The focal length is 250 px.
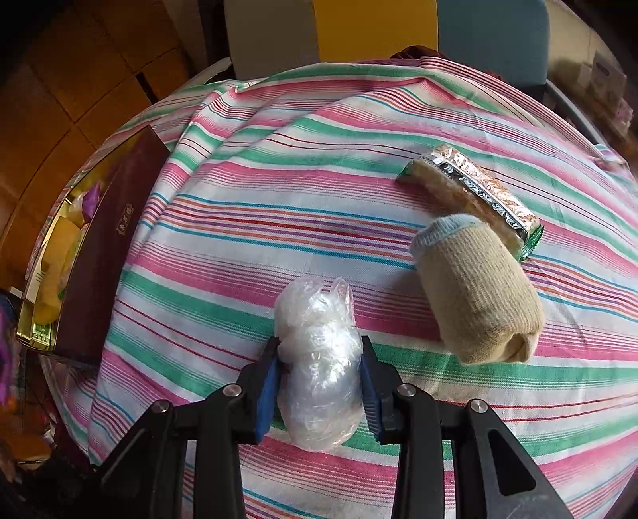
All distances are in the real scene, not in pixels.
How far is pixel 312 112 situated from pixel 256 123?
0.067 metres

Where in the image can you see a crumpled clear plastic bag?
(319, 359)

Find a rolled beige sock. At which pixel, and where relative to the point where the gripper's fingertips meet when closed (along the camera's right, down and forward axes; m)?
(479, 296), offset (0.064, -0.030, -0.046)

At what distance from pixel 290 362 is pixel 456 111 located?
11.70 inches

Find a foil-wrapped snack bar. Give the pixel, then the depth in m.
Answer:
[475, 192], 0.129 m

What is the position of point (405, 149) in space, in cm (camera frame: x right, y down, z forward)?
(7.4, -10.9, 17.5)

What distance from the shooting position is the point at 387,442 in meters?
0.064

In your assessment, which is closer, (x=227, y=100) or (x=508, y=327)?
(x=508, y=327)

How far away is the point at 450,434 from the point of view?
6.1 cm

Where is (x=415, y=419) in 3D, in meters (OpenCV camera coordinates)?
(0.030, 0.042, 0.061)

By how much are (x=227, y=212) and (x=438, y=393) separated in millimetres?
182

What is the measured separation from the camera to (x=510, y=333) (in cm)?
7.4

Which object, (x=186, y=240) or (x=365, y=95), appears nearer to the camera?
(x=186, y=240)

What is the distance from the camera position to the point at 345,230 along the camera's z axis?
152 mm

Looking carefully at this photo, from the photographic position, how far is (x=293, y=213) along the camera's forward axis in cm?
16.3

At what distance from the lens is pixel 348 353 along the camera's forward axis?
0.094 m

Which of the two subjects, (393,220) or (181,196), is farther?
(181,196)

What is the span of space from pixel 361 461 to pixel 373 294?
0.090m

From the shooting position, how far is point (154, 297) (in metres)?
0.148

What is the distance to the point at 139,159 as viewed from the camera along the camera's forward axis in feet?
0.633
